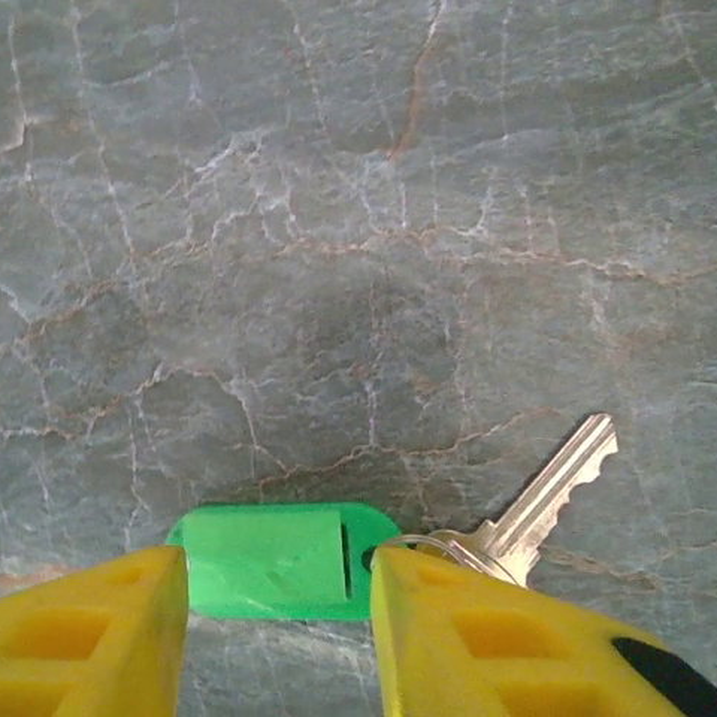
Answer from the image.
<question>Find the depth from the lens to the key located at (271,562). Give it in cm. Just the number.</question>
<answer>10.9</answer>
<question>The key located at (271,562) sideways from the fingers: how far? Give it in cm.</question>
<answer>0.2 left</answer>
